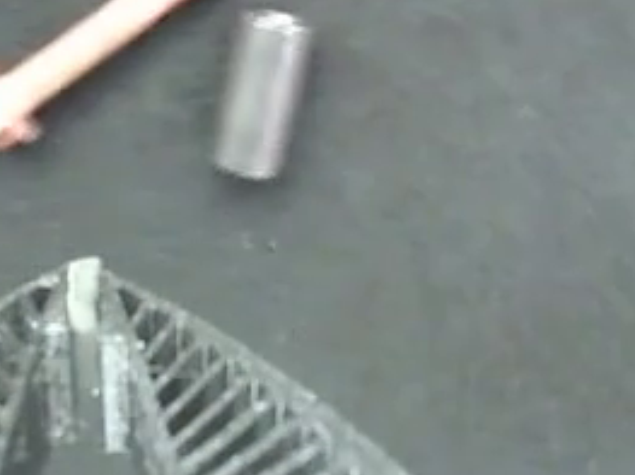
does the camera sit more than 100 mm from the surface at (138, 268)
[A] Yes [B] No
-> [A]
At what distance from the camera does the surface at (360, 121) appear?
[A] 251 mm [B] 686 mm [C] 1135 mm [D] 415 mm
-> [A]
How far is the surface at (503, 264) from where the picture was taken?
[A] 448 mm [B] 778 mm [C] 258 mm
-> [C]
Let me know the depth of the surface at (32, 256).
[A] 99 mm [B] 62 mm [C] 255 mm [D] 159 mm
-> [C]
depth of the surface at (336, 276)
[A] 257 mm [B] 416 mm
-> [A]
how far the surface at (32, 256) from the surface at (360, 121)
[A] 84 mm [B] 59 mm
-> [A]
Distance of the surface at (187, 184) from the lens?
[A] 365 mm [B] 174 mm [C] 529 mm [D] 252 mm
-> [D]
